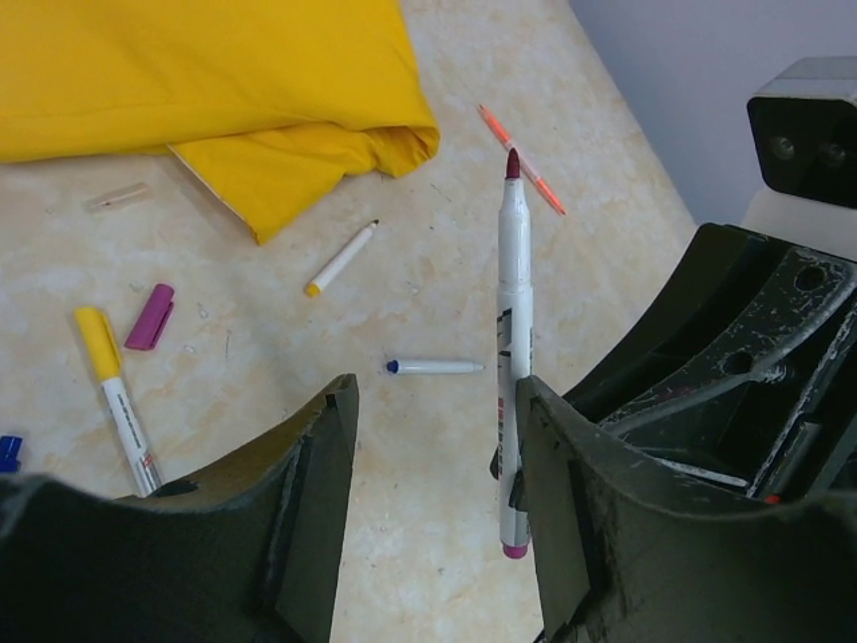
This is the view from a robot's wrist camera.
Q1. Gripper needs to go left or right to reach the magenta cap?
A1. left

Q2. Please tell me the depth of the magenta cap as seen from the camera. Use inches.
A2. about 11.6 inches

